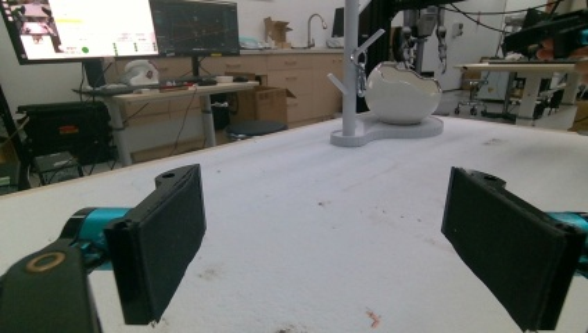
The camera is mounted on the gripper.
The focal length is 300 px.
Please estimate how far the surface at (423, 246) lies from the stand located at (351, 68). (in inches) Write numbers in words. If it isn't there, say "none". twelve inches
